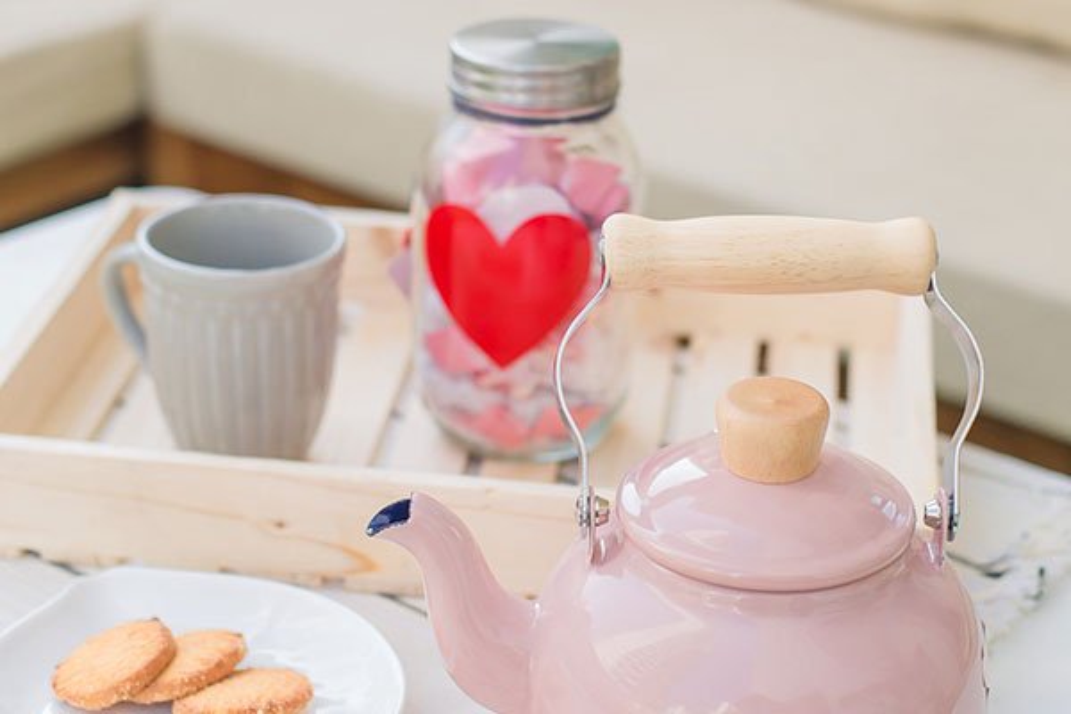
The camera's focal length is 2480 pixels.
The glass jar at (520, 238) and the round cookie at (195, 664): which of them is farther from the lens?

the glass jar

Now find how far the metal jar lid at (534, 68) is from the glass jar at (520, 238).

~75mm

Is the gray ceramic mug at (236, 320)'s width bigger than 60mm? Yes or no?

yes

Confirm or deny: the kettle lid at (766, 498) is wider than 70mm. Yes or no?

yes

What distance separates the metal jar lid at (534, 68) from the camera?

~1000mm

